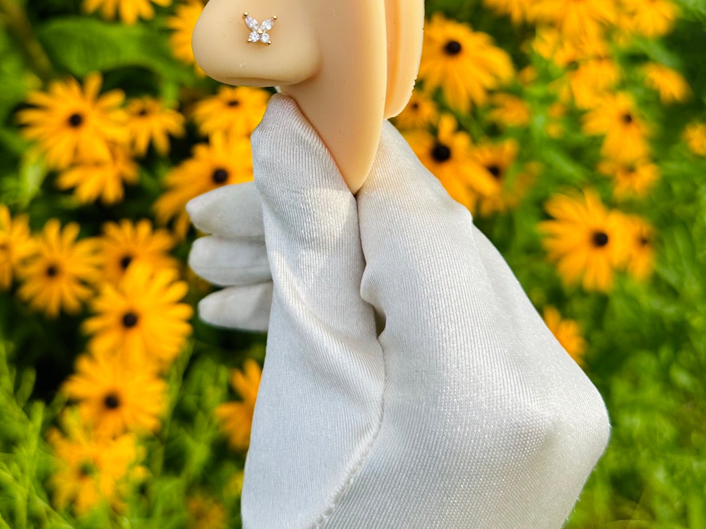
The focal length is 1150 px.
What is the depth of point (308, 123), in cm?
39.3
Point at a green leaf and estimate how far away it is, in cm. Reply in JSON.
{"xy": [108, 47], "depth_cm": 60.9}
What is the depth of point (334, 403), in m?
0.376
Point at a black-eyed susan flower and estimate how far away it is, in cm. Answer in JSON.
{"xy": [74, 120], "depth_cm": 59.0}
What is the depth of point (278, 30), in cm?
37.8
